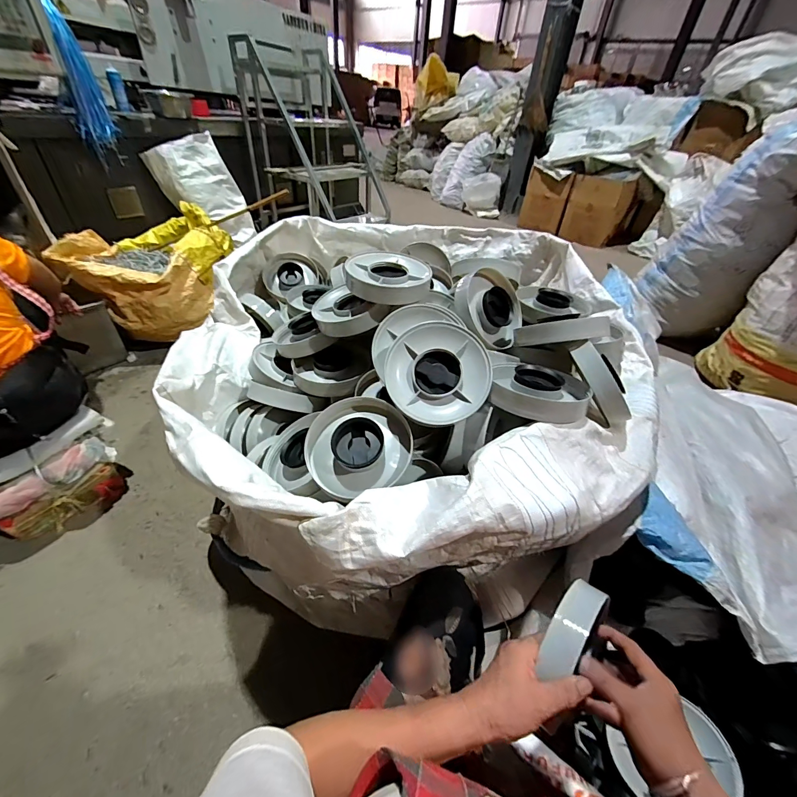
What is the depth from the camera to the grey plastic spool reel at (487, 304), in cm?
67.7
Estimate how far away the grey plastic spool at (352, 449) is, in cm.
52.6
